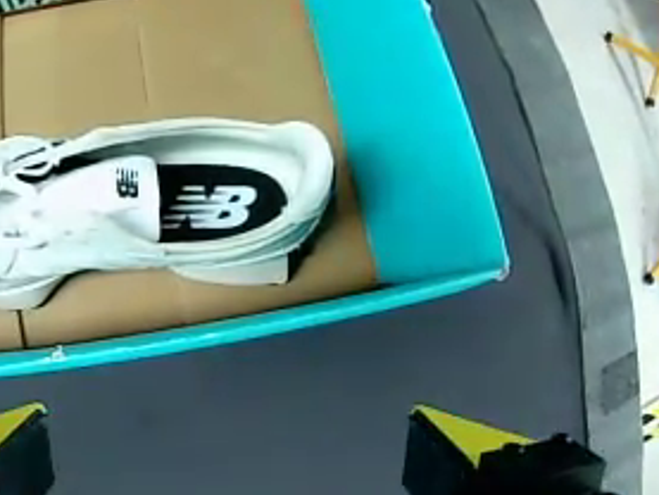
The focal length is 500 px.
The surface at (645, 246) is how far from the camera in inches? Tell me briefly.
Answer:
Its depth is about 59.8 inches.
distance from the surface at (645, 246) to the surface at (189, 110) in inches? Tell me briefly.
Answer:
approx 67.2 inches
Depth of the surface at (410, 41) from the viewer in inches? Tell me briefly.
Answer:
The surface at (410, 41) sits about 10.1 inches away.
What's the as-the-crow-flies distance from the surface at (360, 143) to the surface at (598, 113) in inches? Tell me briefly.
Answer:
It's about 62.4 inches.
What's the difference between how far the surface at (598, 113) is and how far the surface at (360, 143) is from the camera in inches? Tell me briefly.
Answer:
Looks like 47.5 inches.
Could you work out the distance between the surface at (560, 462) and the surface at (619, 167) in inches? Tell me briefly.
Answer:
roughly 70.8 inches
